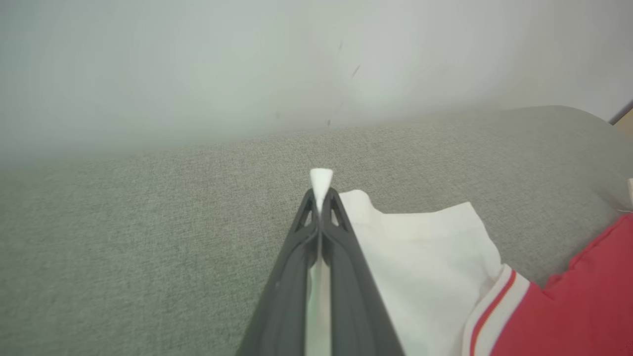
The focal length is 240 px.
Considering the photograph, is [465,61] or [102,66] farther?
[465,61]

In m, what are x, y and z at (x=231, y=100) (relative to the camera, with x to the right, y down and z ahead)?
(-0.116, -0.122, 0.326)

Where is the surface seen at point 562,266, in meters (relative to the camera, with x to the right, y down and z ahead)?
(0.189, 0.059, 0.172)

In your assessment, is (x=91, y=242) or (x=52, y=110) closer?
(x=91, y=242)

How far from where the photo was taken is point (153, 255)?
0.447ft

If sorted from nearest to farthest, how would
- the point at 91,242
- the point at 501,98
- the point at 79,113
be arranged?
1. the point at 91,242
2. the point at 79,113
3. the point at 501,98

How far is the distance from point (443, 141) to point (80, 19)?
0.398m

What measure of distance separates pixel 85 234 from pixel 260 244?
0.107 meters

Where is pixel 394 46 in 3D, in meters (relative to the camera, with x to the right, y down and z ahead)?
(0.118, -0.214, 0.351)

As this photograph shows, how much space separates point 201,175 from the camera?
0.619ft

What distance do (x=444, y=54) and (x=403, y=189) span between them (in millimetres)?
325

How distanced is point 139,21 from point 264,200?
23.7cm

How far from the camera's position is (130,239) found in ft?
0.463

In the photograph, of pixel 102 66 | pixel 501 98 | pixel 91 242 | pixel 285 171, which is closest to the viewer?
pixel 91 242

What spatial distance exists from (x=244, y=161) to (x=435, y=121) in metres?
0.254

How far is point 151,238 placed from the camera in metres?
0.143

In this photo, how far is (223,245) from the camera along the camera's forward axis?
0.146 metres

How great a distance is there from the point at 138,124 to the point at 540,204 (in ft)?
1.523

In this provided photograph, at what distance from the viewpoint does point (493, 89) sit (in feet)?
1.629

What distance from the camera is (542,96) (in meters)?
0.578

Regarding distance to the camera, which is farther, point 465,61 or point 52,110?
point 465,61

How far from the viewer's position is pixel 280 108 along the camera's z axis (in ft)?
1.180

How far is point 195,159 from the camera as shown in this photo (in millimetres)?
203
